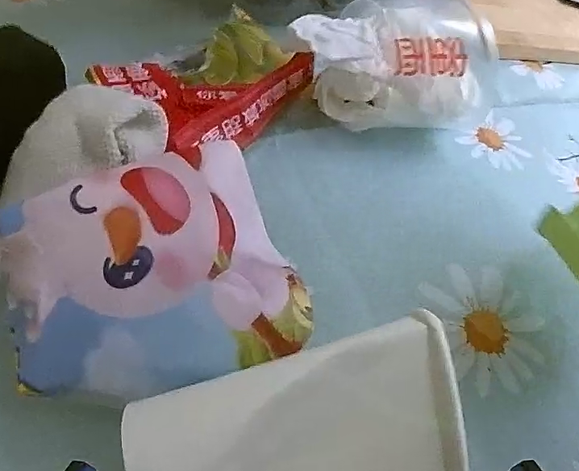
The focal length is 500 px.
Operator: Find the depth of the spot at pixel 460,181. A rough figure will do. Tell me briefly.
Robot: Looks like 10 inches.
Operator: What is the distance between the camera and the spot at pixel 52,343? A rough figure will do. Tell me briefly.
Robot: Roughly 5 inches from the viewpoint.
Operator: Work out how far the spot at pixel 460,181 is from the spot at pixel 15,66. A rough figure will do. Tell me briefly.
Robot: Just about 9 inches.
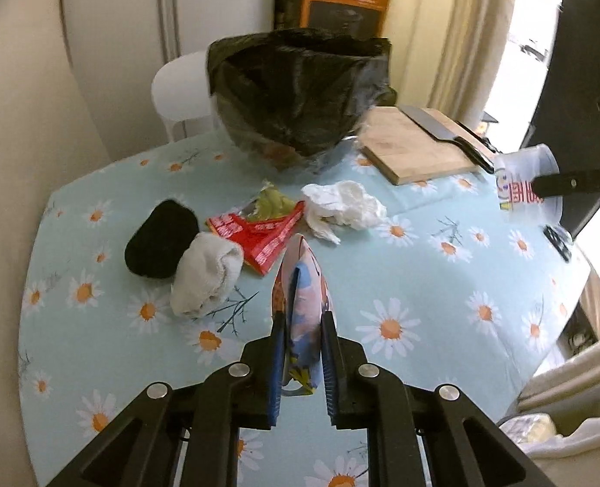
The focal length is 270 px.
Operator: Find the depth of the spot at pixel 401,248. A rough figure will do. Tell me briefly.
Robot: Looks like 12 inches.
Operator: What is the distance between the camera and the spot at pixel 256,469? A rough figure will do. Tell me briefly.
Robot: Roughly 6 inches from the viewpoint.
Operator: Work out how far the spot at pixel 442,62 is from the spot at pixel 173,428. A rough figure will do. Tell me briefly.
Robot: Just about 46 inches.
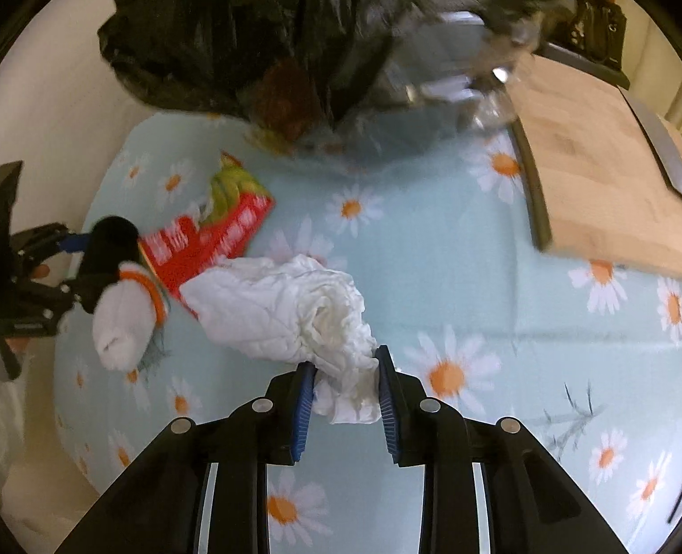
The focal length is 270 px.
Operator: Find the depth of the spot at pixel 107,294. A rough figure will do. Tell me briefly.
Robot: Looks like 6 inches.
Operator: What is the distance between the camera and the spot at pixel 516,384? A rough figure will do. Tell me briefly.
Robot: Roughly 5 inches from the viewpoint.
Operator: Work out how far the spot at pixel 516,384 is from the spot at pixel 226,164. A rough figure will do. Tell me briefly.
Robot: Just about 9 inches.
